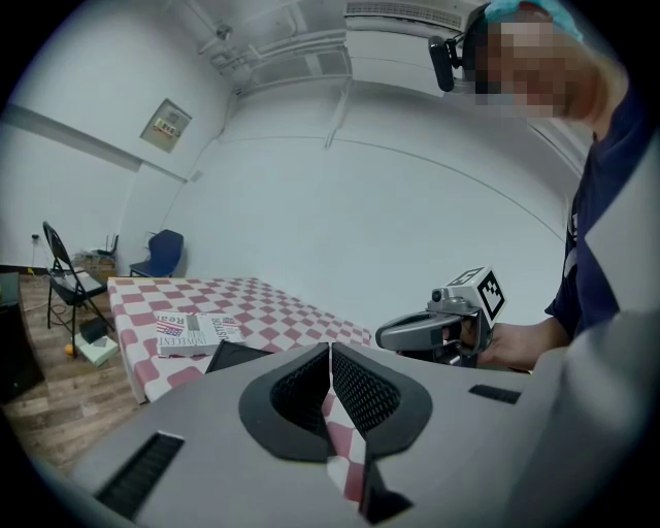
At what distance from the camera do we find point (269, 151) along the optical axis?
1293 mm

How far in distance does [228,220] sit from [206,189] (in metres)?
0.680

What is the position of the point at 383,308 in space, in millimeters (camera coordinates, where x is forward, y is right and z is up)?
(1010, 368, -303)

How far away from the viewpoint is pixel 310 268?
1129 mm

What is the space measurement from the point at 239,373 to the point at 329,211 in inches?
45.22

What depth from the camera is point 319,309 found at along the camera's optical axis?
107.4cm

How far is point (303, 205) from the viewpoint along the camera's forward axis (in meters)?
1.167

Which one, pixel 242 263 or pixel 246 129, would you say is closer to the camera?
pixel 242 263

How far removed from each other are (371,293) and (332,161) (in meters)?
1.084

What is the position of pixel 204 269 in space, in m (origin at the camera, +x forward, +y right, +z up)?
(1.394, -1.322, -0.053)

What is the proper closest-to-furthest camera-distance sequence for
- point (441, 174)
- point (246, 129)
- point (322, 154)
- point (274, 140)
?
point (441, 174)
point (322, 154)
point (274, 140)
point (246, 129)

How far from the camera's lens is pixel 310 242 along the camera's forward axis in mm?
1139

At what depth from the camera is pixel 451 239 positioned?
929 millimetres

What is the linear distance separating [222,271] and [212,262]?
0.178 m

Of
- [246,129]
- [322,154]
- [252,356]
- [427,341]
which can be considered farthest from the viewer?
[246,129]

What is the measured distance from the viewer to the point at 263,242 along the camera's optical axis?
1.231 meters

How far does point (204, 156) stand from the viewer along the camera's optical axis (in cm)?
151.9

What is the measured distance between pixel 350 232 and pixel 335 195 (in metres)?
0.315

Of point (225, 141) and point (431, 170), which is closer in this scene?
point (431, 170)

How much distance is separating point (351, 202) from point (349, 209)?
0.059 meters

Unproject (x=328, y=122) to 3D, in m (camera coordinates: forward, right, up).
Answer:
(1.176, -0.008, 1.362)

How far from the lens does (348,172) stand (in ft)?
3.624

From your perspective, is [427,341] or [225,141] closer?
[427,341]
